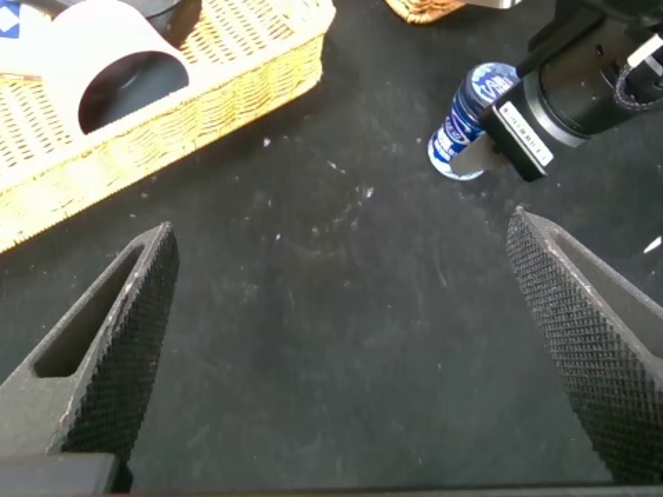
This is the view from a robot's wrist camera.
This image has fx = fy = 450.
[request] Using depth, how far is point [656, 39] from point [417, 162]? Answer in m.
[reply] 0.183 m
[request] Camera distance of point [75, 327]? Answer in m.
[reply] 0.078 m
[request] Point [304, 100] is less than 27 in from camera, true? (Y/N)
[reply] Y
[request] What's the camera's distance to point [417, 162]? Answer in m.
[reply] 0.368 m
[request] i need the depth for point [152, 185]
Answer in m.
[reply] 0.330 m
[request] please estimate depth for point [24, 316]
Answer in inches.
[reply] 11.4 in
